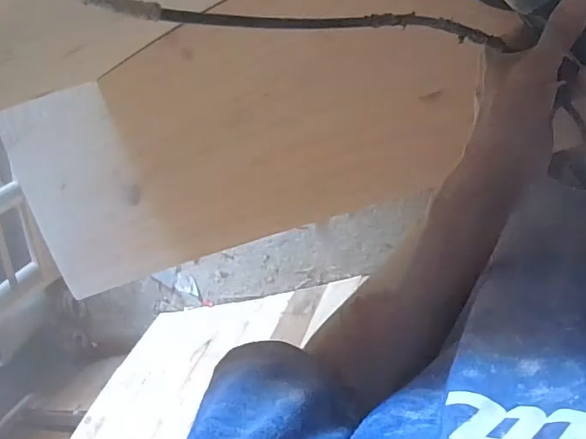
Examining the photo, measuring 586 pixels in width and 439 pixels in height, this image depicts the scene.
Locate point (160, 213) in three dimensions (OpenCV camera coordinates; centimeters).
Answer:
(-16.9, -0.7, 64.7)

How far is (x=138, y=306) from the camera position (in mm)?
1956

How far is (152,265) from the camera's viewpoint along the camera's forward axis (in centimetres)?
70.3

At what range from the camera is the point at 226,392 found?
314 millimetres

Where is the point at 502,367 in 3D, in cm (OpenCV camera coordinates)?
(10.3, 7.7, 24.5)

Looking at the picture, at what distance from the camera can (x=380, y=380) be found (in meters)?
0.361

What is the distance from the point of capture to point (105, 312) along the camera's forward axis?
2.076 metres

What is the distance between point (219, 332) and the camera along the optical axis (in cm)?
166.3

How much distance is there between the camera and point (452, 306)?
35.6cm

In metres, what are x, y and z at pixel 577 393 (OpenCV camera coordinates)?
(0.133, 0.088, 0.218)

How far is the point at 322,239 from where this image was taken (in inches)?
61.53

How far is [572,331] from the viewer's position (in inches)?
10.45
